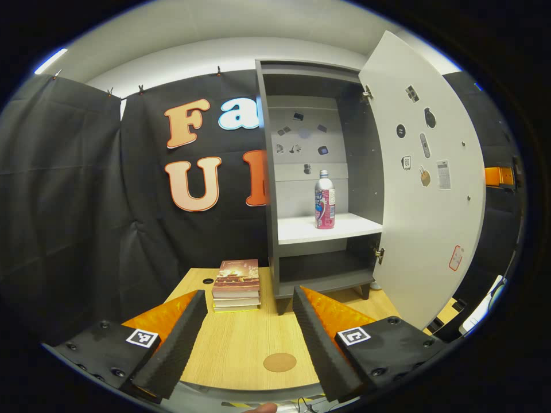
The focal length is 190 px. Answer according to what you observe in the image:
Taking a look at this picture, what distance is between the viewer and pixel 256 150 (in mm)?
888

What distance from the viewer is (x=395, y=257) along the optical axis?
0.431 metres

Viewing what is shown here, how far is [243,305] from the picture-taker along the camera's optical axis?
575 millimetres

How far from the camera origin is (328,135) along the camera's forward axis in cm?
74.4

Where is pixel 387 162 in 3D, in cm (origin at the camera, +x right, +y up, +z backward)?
(34.4, 15.1, -46.8)

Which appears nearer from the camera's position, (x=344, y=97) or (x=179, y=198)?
(x=344, y=97)

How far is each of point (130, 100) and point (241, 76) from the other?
0.776 metres

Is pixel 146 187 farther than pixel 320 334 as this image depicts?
Yes

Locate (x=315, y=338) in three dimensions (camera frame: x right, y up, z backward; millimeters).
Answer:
(27, -83, -77)

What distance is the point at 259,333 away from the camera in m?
0.457

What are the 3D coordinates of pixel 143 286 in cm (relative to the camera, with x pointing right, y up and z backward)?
(-74.2, -53.3, -75.7)

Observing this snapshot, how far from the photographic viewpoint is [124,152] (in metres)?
0.749

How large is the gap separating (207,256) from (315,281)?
0.664m

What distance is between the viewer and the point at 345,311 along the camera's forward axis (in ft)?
0.324

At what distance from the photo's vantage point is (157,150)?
84.7 centimetres

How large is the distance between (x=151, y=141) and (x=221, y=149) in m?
0.450

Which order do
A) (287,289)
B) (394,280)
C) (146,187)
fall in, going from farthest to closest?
(146,187), (287,289), (394,280)

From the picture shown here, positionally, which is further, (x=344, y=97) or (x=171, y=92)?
(x=171, y=92)

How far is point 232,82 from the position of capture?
2.795ft

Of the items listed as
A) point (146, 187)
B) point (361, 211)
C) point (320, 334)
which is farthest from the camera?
point (146, 187)

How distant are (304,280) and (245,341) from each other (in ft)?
0.999

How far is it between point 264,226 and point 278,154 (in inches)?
16.47

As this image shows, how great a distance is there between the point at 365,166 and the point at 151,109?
1220 mm
